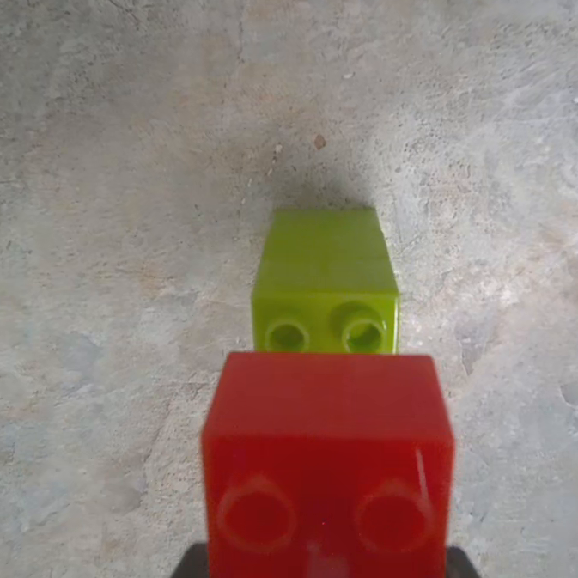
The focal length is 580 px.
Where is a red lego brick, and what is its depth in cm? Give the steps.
Location: (325, 435)
Endpoints: (209, 541), (445, 541)
Span in the image = 445 − 209 = 236 px
Real span ≈ 2.7 cm
Distance = focal length × real span ÷ span in the image = 580 × 2.7 ÷ 236 = 6.6 cm
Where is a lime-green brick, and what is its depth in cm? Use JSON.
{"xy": [325, 289], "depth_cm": 12.3}
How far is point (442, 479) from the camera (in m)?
0.066
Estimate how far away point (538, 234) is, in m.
0.173
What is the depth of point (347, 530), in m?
0.066
